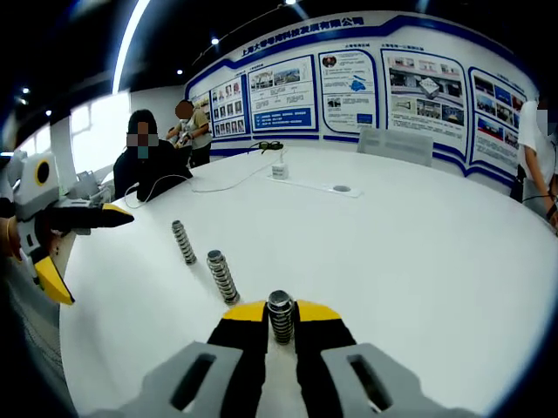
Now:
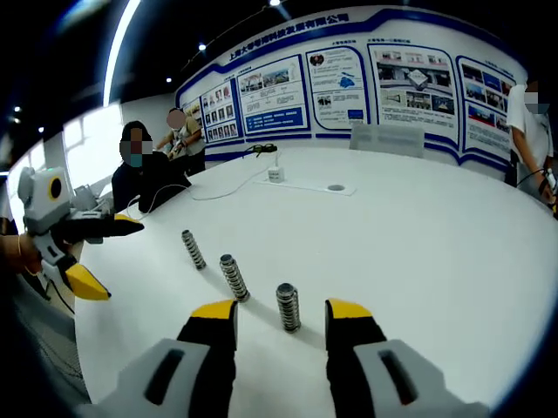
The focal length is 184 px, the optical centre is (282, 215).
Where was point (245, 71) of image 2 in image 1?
[256, 68]
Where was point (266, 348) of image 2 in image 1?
hidden
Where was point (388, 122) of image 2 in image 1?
[397, 128]
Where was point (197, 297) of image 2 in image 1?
[183, 294]
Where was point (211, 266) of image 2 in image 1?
[201, 262]
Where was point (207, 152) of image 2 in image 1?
[212, 147]
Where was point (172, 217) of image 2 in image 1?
[169, 207]
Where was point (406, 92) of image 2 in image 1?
[417, 100]
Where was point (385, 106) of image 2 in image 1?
[395, 113]
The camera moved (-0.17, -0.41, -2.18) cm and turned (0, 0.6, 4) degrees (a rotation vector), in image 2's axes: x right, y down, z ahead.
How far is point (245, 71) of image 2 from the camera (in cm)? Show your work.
Same point in image 1: (256, 68)
Lens distortion: too large to triangulate
Depth ≈ 216.3 cm
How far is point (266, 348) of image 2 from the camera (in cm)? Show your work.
Same point in image 1: hidden, so can't triangulate
Depth ≈ 12.7 cm
